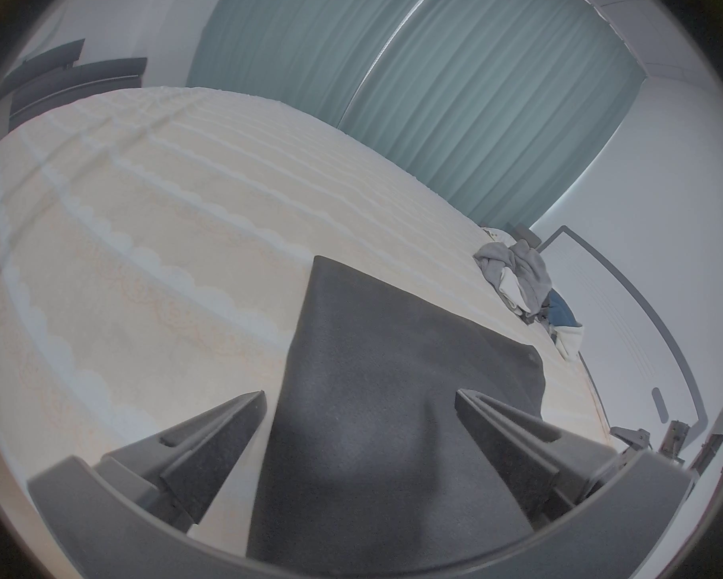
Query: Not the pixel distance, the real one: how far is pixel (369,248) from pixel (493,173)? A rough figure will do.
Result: Approx. 1645 millimeters.
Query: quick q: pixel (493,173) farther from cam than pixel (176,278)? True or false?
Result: True.
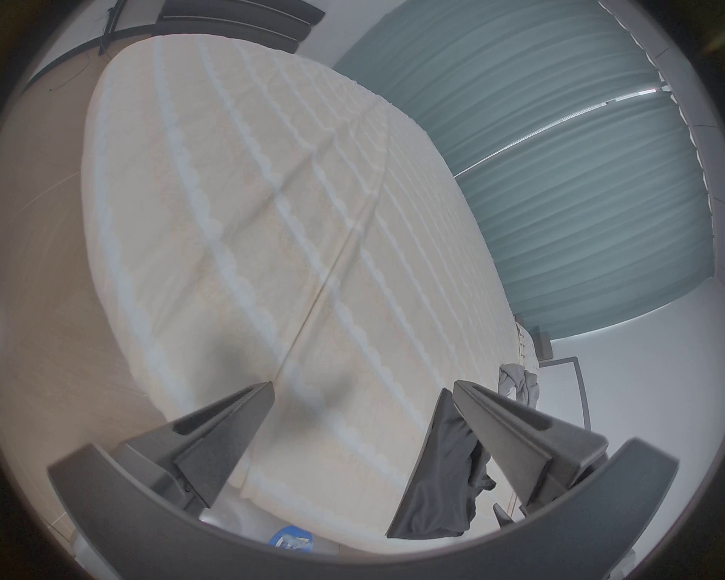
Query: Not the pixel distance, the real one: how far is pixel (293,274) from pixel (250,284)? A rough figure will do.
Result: Approx. 39 millimeters.
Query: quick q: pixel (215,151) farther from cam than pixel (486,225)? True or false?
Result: False.
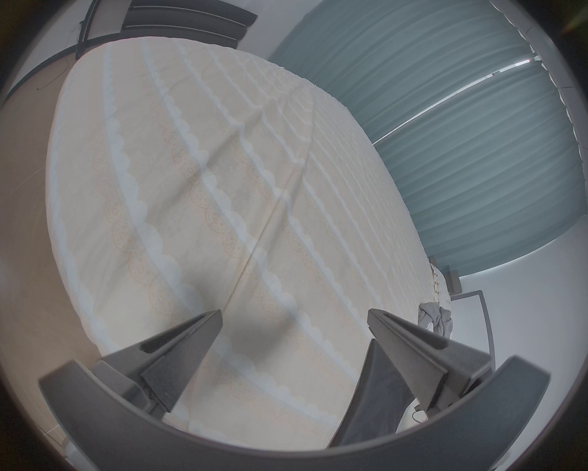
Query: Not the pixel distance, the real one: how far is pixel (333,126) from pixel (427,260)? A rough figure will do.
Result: Approx. 1254 millimeters.
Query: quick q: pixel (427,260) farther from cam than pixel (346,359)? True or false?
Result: True.
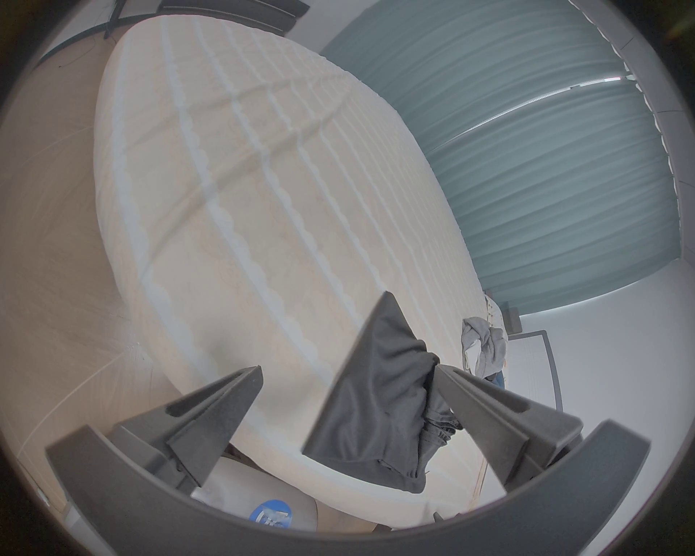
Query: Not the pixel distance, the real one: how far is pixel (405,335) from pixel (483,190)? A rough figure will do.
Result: Approx. 1581 millimeters.
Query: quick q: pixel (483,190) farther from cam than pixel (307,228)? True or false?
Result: True.
